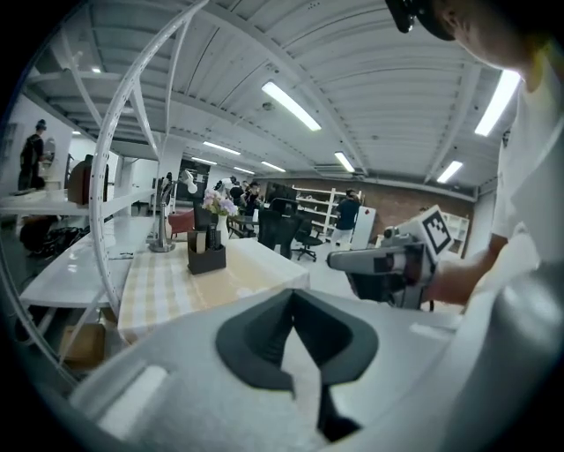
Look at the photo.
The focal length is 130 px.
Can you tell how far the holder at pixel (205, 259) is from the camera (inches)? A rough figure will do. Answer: 20 in
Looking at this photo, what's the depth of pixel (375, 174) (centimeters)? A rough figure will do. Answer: 395 cm
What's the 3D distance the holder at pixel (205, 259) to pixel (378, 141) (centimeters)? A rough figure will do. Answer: 365 cm
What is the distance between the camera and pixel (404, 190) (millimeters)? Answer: 3545 mm
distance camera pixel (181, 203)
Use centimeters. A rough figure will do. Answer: 482 cm
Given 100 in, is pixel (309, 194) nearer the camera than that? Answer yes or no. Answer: No
